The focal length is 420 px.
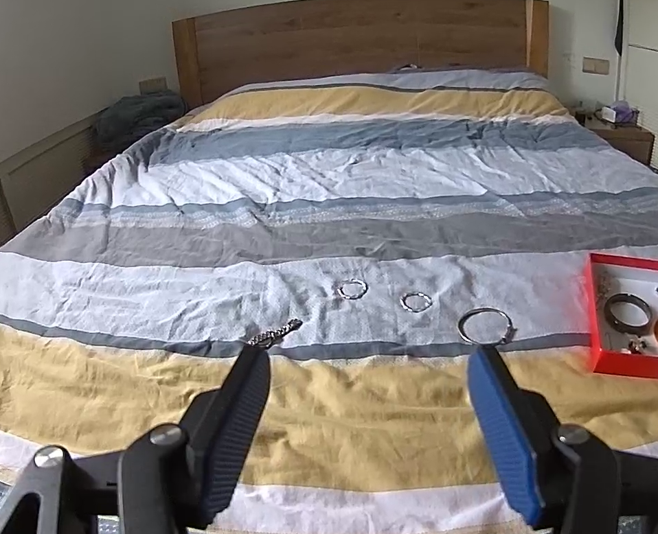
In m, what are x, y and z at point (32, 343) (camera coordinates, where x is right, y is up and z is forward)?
(-0.443, -0.119, 0.508)

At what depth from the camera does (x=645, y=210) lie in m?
0.71

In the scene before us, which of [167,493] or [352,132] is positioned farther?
[352,132]

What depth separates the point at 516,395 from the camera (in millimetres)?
89

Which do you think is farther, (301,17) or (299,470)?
(301,17)

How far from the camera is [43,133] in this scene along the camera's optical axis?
1517mm

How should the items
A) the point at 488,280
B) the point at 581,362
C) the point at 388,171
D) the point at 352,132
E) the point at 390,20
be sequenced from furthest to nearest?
the point at 390,20, the point at 352,132, the point at 388,171, the point at 488,280, the point at 581,362

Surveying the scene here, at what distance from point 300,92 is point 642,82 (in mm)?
1720

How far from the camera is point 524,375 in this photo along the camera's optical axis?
0.42 m

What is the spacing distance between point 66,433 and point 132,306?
0.24 metres

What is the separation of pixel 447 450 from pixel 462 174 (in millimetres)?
733

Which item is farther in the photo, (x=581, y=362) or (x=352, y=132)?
(x=352, y=132)

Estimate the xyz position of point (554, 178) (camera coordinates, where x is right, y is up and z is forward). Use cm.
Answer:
(53.7, 20.9, 89.0)

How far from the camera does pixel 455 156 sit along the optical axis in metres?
1.05

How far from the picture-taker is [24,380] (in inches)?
17.81

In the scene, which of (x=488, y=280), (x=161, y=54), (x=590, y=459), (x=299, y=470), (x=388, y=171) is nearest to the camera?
(x=590, y=459)

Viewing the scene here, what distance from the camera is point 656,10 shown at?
1.26 m

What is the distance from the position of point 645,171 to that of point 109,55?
2.50 metres

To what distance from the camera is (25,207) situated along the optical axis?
1.45 m

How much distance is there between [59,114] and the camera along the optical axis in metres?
1.60

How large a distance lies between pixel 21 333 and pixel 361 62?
5.931 feet

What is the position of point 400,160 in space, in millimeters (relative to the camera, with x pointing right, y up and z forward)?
(181, 274, 1050)

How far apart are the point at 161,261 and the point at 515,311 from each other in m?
0.57
